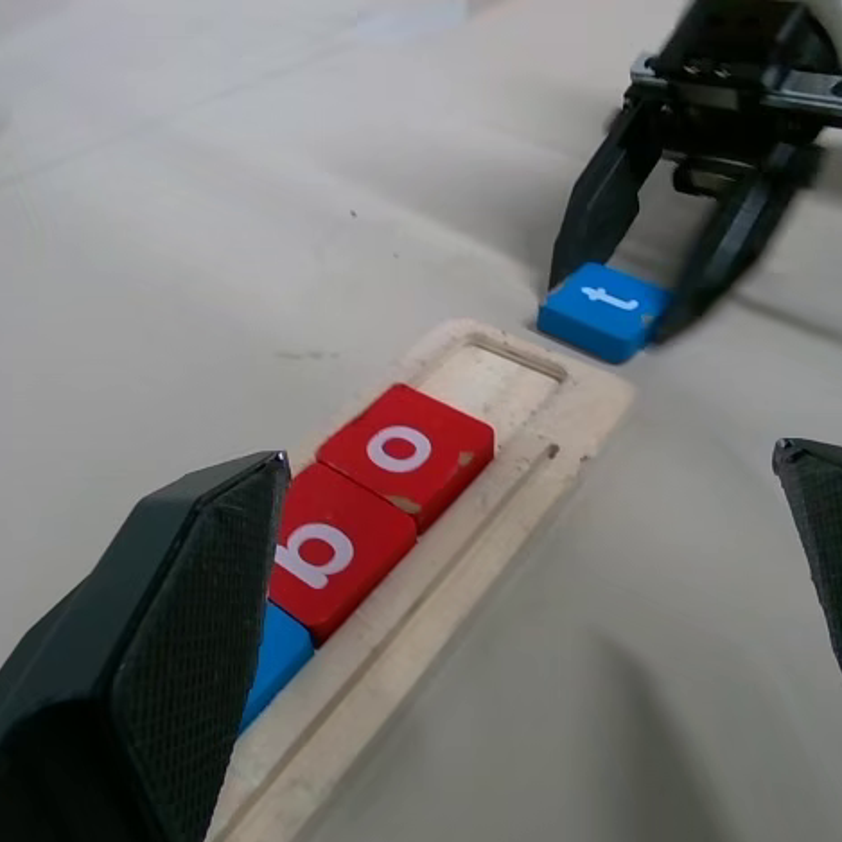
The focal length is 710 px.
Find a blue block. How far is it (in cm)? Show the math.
Pixel: (605, 313)
Opposite edges: (555, 289), (650, 331)
Span in pixels = √((650 − 555)² + (331 − 289)²) = 104 px
Real span ≈ 3.2 cm
Depth = focal length × real span / span in pixels = 710 × 3.2 / 104 = 21.8 cm
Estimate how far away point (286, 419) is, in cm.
19.0
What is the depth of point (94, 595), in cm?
6.4
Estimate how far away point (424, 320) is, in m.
0.221
